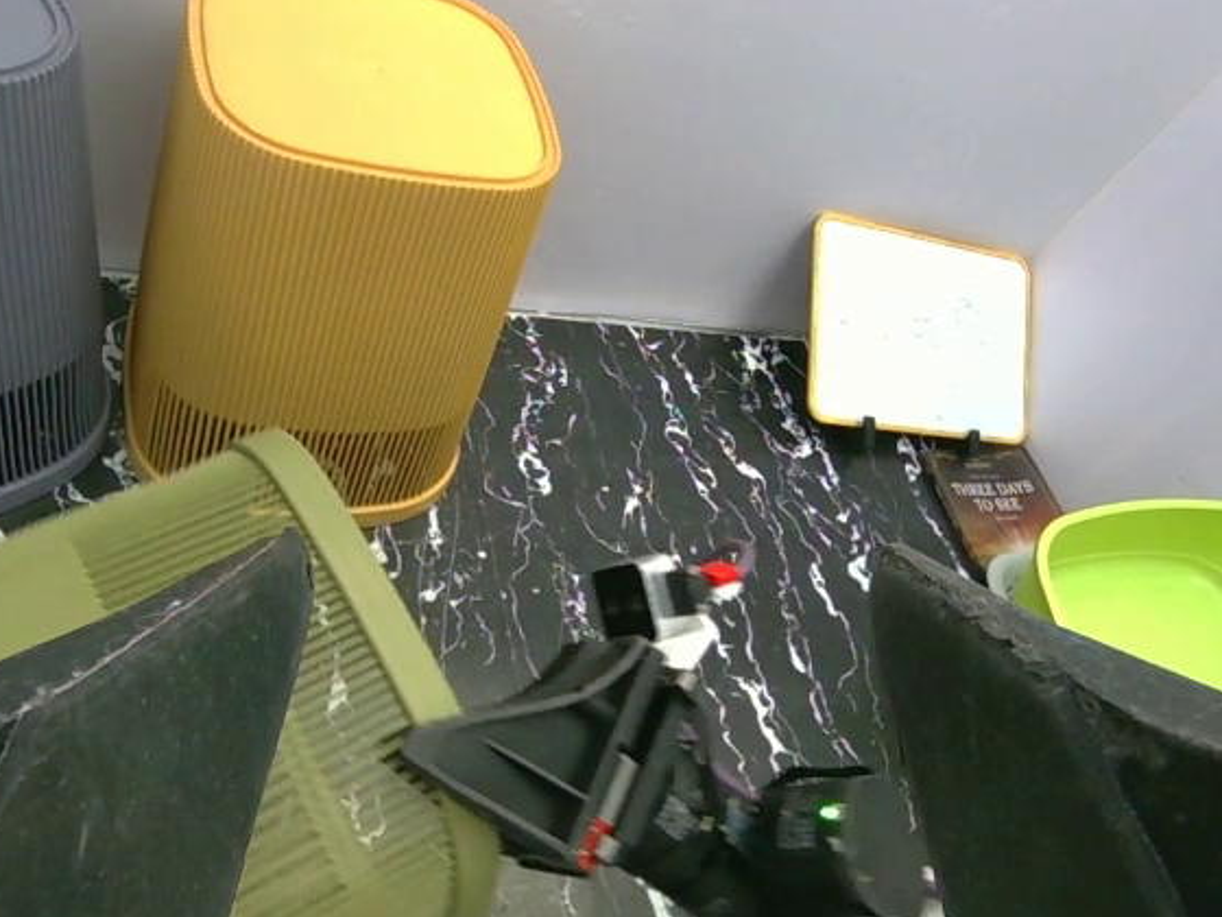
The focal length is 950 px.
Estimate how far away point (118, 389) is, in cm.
68.1
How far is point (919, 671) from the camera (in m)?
0.12
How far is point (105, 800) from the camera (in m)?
0.08
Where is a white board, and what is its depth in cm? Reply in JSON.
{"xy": [917, 295], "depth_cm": 99.4}
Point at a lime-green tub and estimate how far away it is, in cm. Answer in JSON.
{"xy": [1181, 579], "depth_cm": 81.7}
